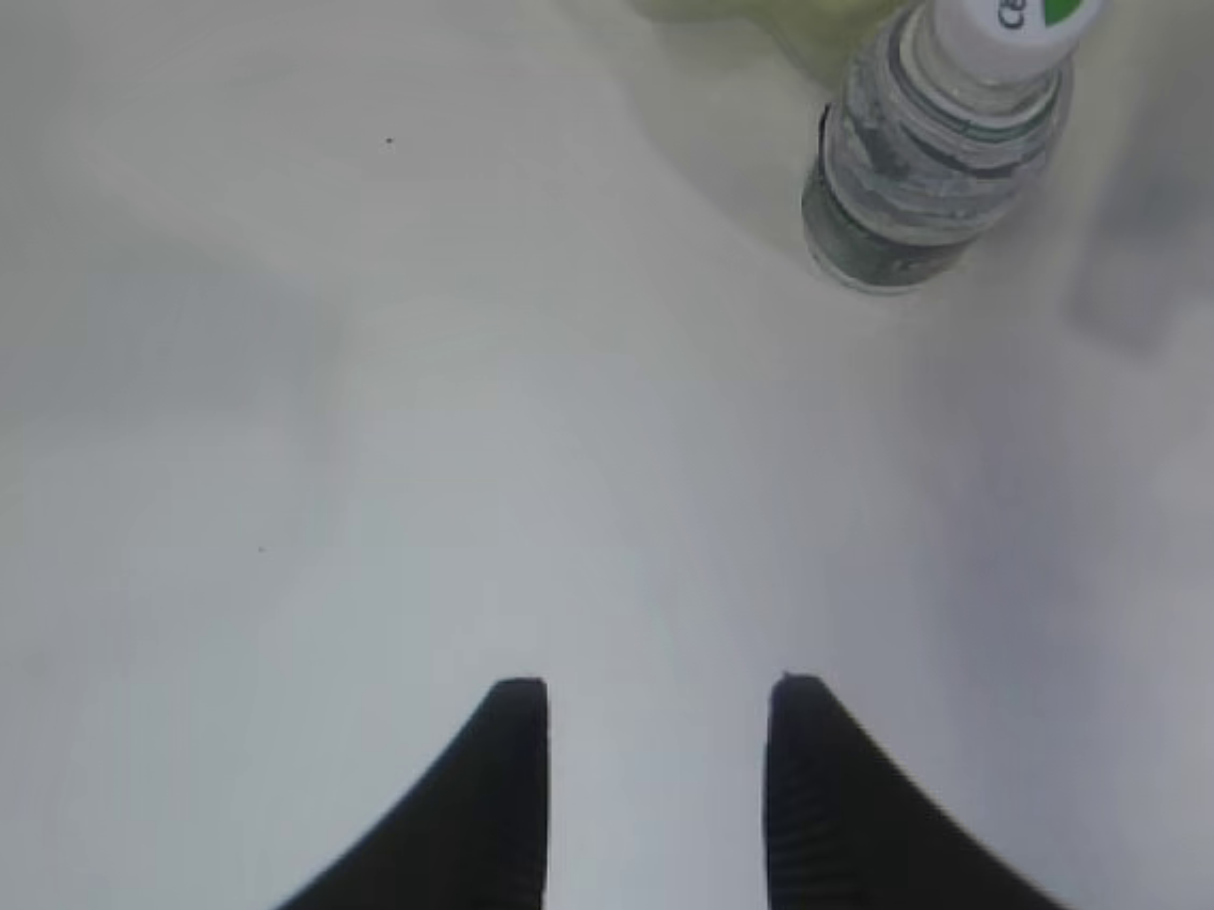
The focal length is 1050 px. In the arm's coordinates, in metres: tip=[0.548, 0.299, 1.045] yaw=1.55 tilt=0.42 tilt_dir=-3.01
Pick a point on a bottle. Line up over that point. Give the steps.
Bottle: pixel (941, 129)
Spot straight below the gripper: (694, 607)
Gap right in the image ≈ 0.059 m
Gap up in the image ≈ 0.124 m
Image right, in the arm's axes = (cos(yaw), sin(yaw)) = (cos(1.55), sin(1.55)) = (0.021, 1.000)
Image up, in the arm's axes = (-sin(yaw), cos(yaw)) = (-1.000, 0.021)
Move = gap right * image right + gap up * image up = 0.059 * (0.021, 1.000) + 0.124 * (-1.000, 0.021) = (-0.123, 0.062) m
Target = tip + move = (0.548, 0.299) + (-0.123, 0.062) = (0.425, 0.361) m
Length of the move = sqrt((-0.123)^2 + 0.062^2) = 0.138 m
Lined up already (within 0.02 m)? 0.138 >= 0.02, so no
